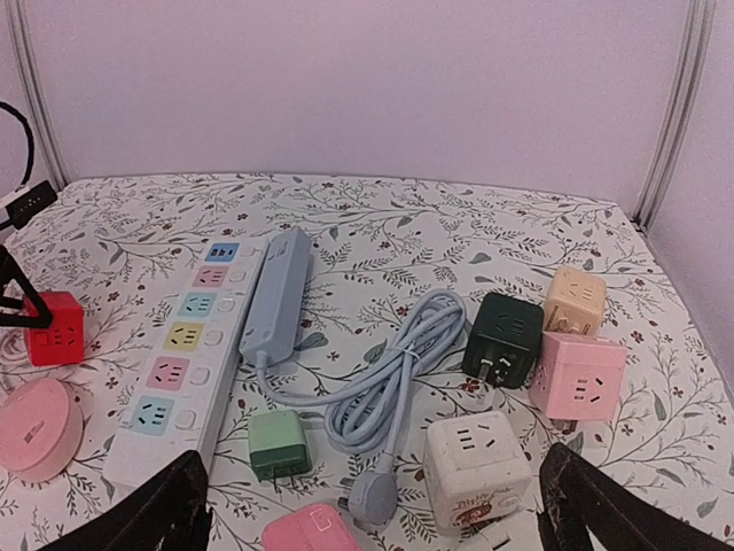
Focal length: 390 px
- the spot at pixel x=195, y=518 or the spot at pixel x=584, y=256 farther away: the spot at pixel x=584, y=256
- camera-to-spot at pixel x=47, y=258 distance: 47 cm
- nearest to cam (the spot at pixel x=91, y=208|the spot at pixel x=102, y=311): the spot at pixel x=102, y=311
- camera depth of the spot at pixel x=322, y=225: 51 cm
